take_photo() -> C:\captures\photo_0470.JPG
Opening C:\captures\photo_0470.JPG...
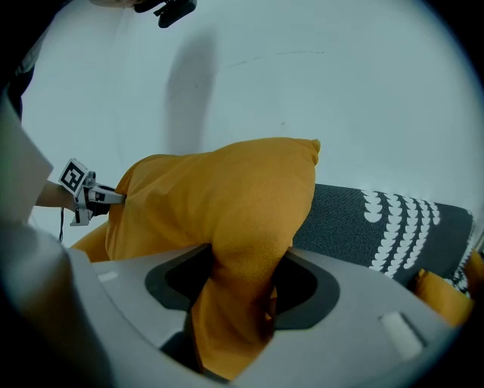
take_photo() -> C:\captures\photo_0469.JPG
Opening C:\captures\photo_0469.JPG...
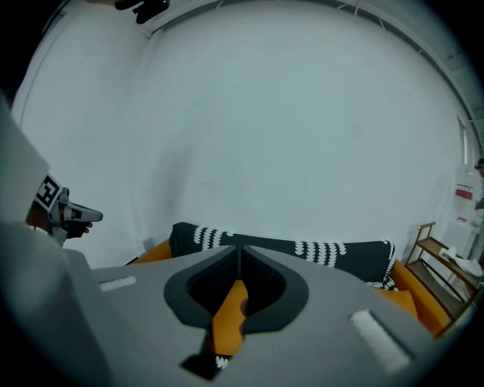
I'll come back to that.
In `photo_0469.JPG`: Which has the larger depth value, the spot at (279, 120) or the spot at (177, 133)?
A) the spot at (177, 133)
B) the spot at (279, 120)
A
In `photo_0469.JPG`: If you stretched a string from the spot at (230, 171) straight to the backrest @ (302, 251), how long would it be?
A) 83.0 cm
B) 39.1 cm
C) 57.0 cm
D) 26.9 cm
C
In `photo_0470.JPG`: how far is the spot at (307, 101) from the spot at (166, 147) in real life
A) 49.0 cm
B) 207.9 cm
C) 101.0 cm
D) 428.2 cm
A
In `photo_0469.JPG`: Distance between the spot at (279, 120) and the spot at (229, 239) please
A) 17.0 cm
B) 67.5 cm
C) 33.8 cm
B
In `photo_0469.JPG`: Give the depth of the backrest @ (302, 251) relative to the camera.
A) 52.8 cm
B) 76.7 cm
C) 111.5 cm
A
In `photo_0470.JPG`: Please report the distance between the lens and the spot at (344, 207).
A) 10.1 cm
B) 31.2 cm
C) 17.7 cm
C
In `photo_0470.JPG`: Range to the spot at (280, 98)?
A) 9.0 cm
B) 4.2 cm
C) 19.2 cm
C
